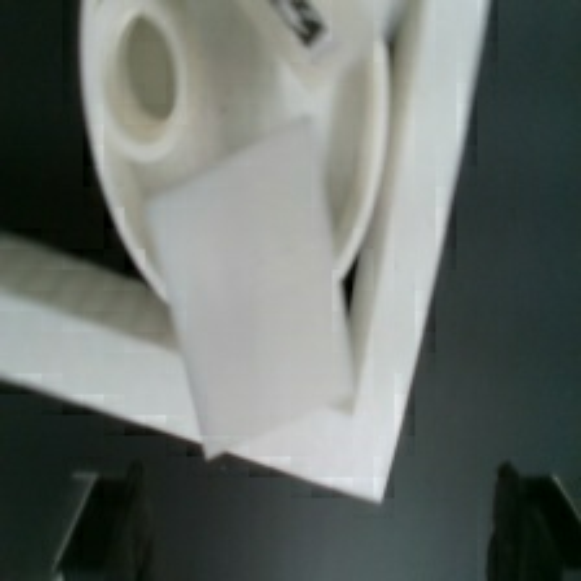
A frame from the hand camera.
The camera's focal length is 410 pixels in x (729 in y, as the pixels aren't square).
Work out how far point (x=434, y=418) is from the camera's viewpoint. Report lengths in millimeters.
202 millimeters
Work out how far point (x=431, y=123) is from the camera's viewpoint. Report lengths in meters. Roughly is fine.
0.14 meters
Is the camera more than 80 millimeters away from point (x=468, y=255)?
yes
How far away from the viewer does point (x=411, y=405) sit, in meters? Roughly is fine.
0.20 meters
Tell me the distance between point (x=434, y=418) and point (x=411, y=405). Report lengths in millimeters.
13 millimeters
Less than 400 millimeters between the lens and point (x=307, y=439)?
yes
